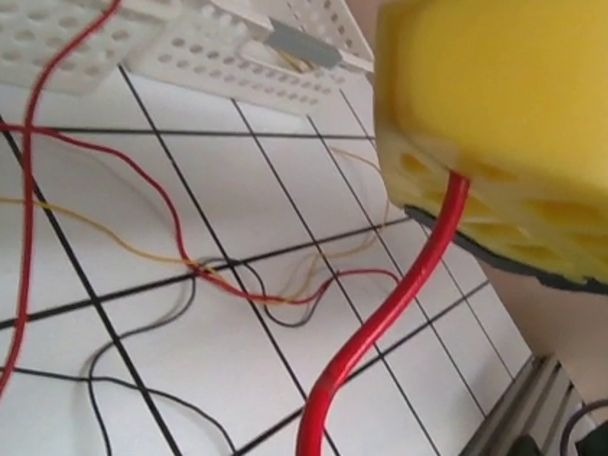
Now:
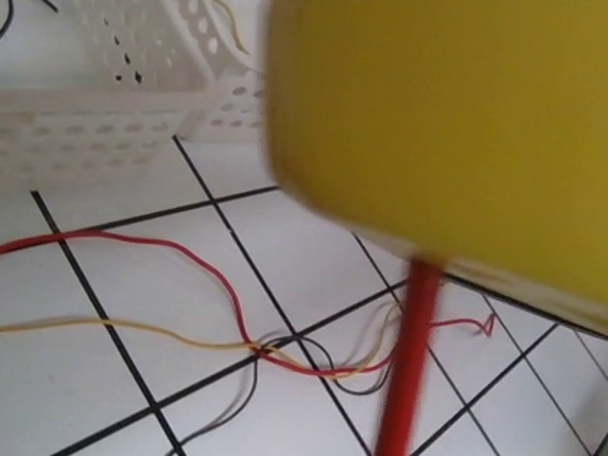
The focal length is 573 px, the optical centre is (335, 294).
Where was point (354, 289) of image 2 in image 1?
[284, 236]
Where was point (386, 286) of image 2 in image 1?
[312, 240]
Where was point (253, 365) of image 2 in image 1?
[191, 281]
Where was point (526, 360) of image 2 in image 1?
[432, 326]
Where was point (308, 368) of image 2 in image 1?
[243, 293]
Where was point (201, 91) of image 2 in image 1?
[167, 6]
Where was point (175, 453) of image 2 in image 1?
[114, 345]
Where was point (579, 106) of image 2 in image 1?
out of view
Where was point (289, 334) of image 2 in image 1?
[224, 261]
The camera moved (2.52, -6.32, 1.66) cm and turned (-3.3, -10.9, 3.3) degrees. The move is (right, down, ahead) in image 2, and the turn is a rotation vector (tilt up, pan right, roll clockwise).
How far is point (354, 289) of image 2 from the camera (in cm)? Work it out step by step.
In image 1: (284, 236)
Lens distortion: small
With the camera's turn undone = (284, 236) rotated by (3.3, 10.9, -3.3) degrees = (389, 202)
Disparity in y = 202 − 289 = -87 px
Pixels from centre = 202 − 294 = -92 px
Depth = (focal length × move down − pixels from centre × move ahead) / disparity = (573 × (-6.32) − (-92) × 1.66) / (-87) = (-3621.36 − (-152.72)) / (-87) = -3468.64 / (-87) = 39.9 cm
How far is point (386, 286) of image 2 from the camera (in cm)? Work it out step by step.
In image 1: (312, 240)
Lens distortion: small
With the camera's turn undone = (312, 240) rotated by (3.3, 10.9, -3.3) degrees = (418, 204)
Disparity in y = 204 − 286 = -82 px
Pixels from centre = 204 − 294 = -90 px
Depth = (focal length × move down − pixels from centre × move ahead) / disparity = (573 × (-6.32) − (-90) × 1.66) / (-82) = (-3621.36 − (-149.4)) / (-82) = -3471.96 / (-82) = 42.3 cm
